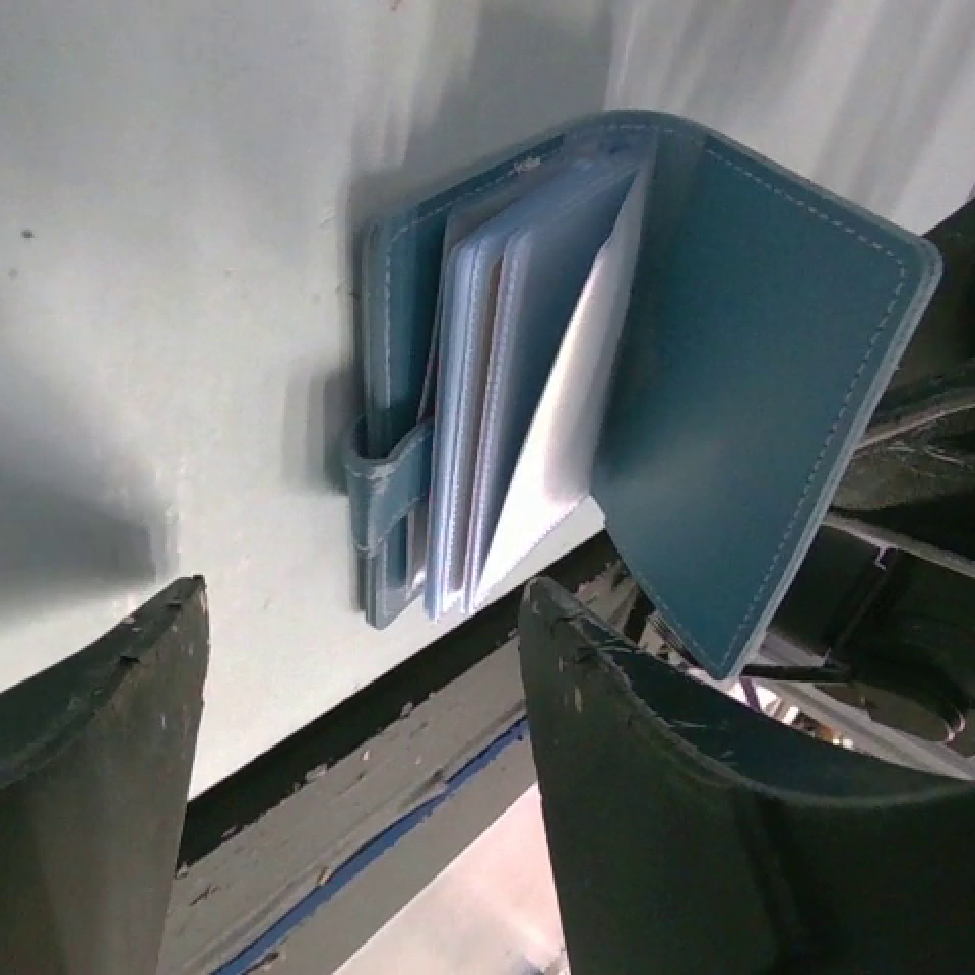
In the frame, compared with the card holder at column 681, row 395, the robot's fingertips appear lower.
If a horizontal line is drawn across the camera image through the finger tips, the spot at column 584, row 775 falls below it.
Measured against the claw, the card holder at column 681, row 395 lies right.
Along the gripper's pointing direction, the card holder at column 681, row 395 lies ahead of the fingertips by 0.055 m.
